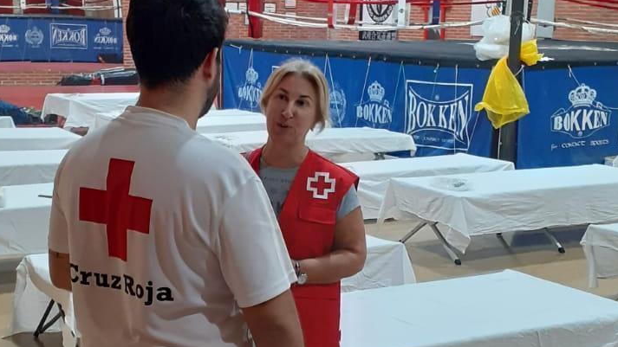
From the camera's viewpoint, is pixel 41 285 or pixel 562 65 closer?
pixel 41 285

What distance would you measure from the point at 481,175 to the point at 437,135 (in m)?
1.84

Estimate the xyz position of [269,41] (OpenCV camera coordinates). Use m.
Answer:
(-0.43, -1.45, 10.62)

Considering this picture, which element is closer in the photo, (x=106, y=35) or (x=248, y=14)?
(x=248, y=14)

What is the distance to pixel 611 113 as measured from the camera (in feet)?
27.0

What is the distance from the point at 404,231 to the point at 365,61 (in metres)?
2.34

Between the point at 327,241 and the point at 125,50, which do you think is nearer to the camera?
the point at 327,241

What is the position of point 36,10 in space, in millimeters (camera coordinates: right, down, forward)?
(-4528, -2711, 15994)

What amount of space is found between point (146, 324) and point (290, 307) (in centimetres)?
21

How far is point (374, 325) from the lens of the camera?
3279mm

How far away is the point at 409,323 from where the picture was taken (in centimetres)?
331

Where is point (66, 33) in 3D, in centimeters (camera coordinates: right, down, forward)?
(-405, -234, 1603)

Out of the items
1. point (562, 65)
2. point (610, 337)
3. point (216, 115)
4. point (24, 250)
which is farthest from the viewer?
point (216, 115)

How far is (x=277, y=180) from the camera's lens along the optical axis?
2.37 metres

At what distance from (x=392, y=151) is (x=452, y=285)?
170 inches

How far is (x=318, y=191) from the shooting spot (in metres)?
2.31

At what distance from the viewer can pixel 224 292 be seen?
142 cm

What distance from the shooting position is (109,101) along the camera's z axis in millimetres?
11096

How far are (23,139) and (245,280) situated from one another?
280 inches

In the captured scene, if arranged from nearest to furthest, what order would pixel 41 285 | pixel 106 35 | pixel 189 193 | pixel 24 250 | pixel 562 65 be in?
pixel 189 193, pixel 41 285, pixel 24 250, pixel 562 65, pixel 106 35

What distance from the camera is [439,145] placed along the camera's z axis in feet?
26.9

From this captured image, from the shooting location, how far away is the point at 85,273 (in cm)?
151

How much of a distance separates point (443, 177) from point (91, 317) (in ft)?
15.7
